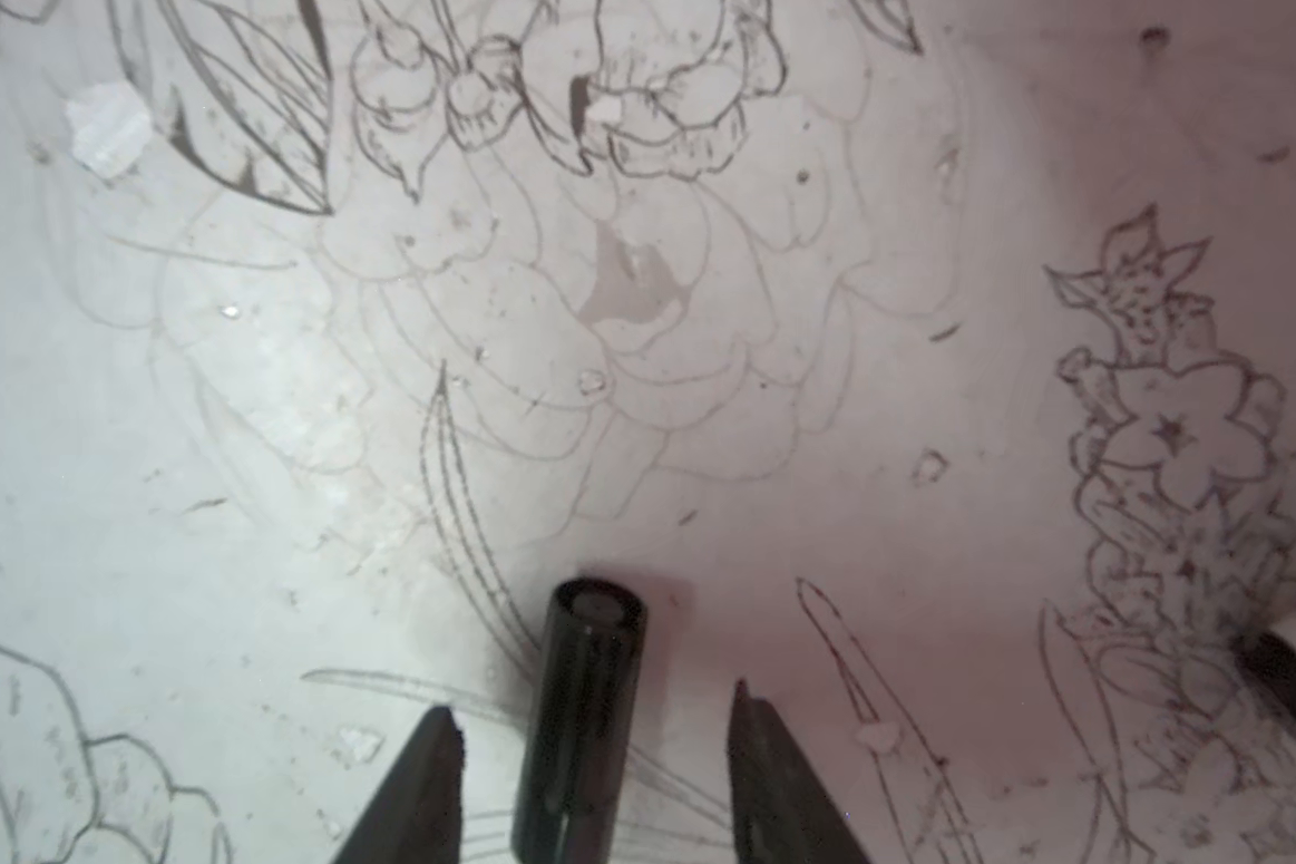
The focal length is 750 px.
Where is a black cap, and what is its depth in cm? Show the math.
Pixel: (576, 730)
Opposite edges: (530, 725), (629, 740)
Apparent span = sqrt((629 - 530)^2 + (740 - 725)^2) = 100 px
Physical span: about 1.3 cm
Depth = focal length * physical span / apparent span = 750 * 1.3 / 100 = 9.8 cm
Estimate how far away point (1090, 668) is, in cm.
10.2
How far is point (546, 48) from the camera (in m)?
0.10
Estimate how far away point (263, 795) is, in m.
0.11
